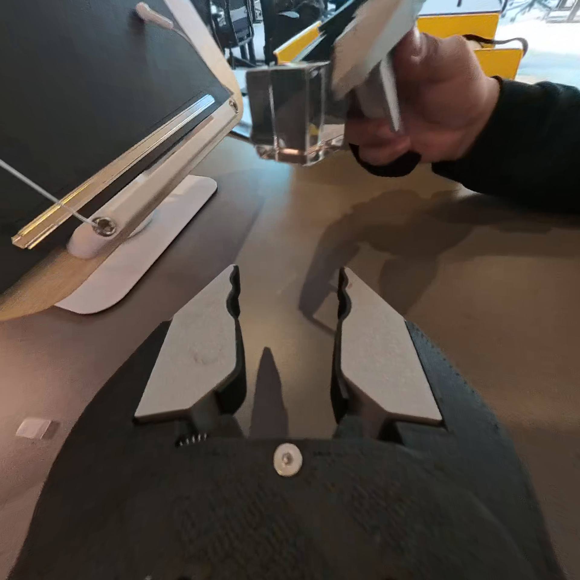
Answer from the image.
Please report the distance between the lens and the white stand at 141,251. [centimetres] Round it. Digits only.
26
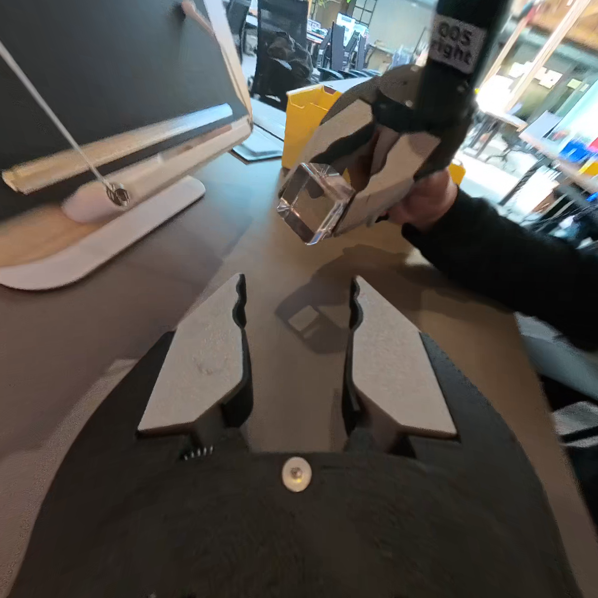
Please report the distance between the lens and the worktop at 258,233. [centimetres] Round it. Digits only.
30
